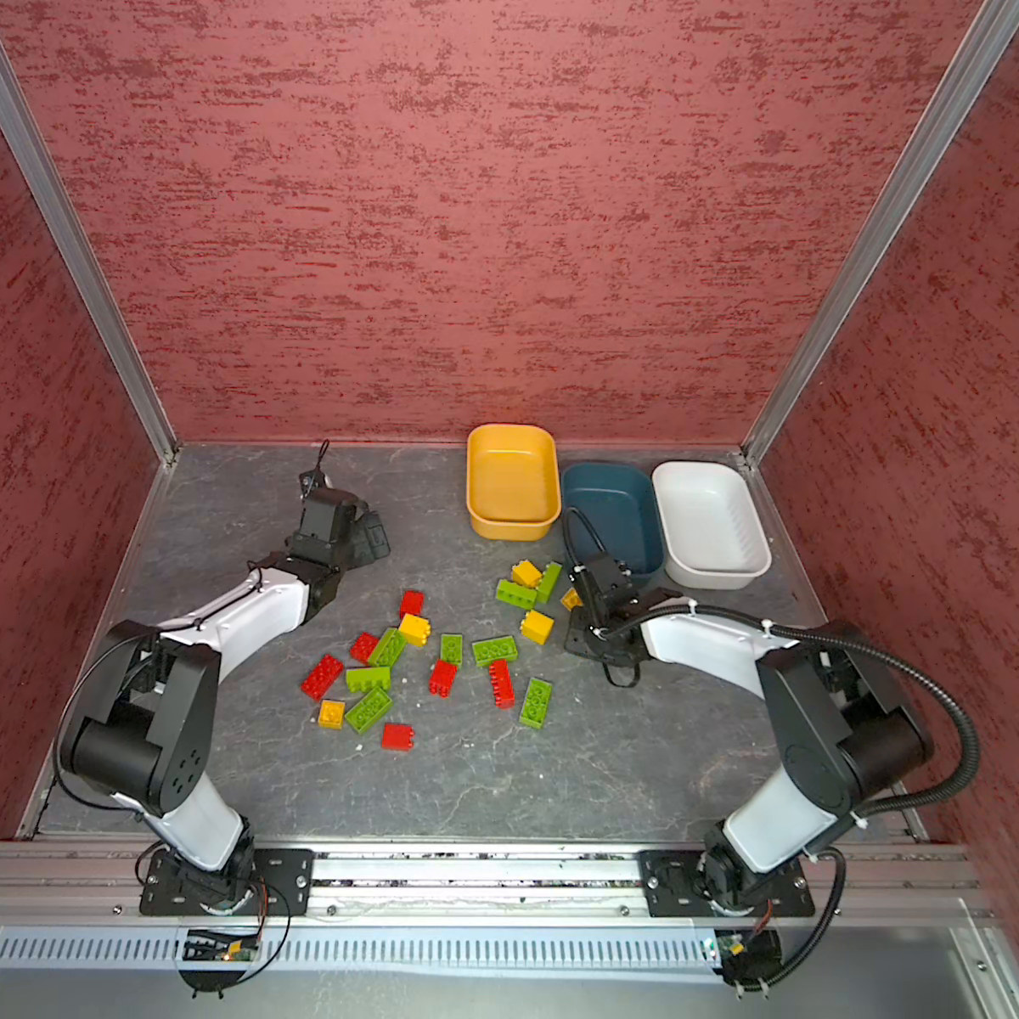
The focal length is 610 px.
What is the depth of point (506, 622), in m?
0.991
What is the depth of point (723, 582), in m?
1.030
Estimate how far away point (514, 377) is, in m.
1.134
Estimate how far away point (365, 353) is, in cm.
109.6
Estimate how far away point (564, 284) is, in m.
0.987
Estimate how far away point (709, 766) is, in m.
0.852
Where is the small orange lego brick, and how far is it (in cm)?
(331, 715), 88.4 cm
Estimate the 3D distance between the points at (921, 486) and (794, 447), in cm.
32.0
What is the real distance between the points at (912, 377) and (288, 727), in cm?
102.0
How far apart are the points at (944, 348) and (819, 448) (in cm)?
28.4
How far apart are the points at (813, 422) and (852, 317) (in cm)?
18.6
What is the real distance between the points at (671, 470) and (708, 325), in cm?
25.8
